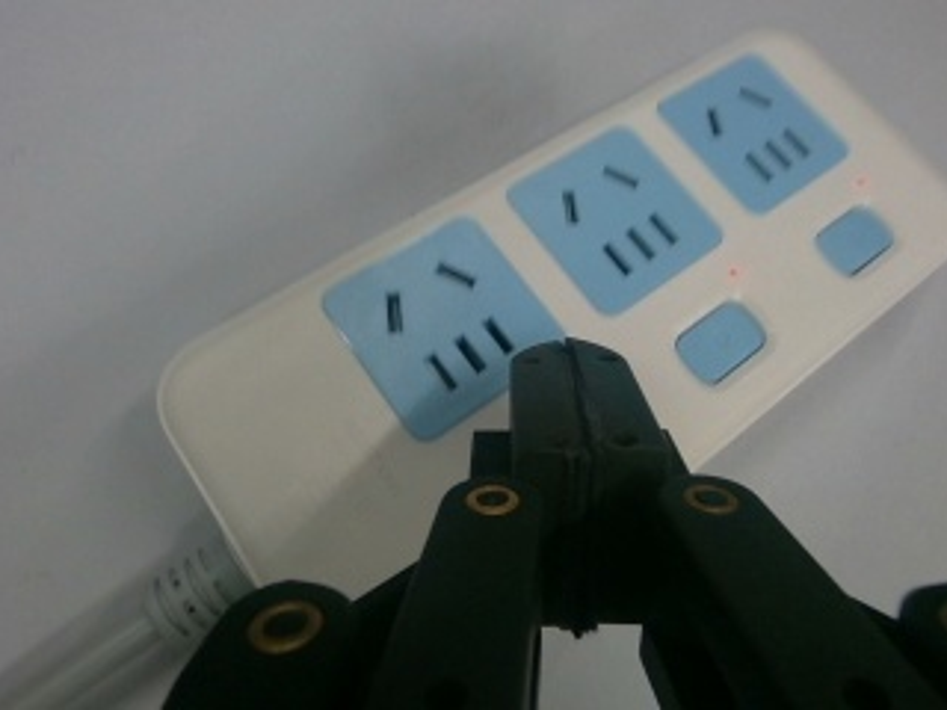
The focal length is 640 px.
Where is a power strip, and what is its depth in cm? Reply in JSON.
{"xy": [708, 232], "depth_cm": 13.3}
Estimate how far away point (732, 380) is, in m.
0.122
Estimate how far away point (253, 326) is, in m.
0.114
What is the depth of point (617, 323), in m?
0.123
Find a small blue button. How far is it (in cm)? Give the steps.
Position in the image: (723, 338)
Edges: (704, 320), (741, 366)
Apparent size = sqrt((741 - 704)^2 + (366 - 320)^2) = 59 px
Physical size: about 1.1 cm
Distance from the camera = focal length * physical size / apparent size = 640 * 1.1 / 59 = 11.9 cm
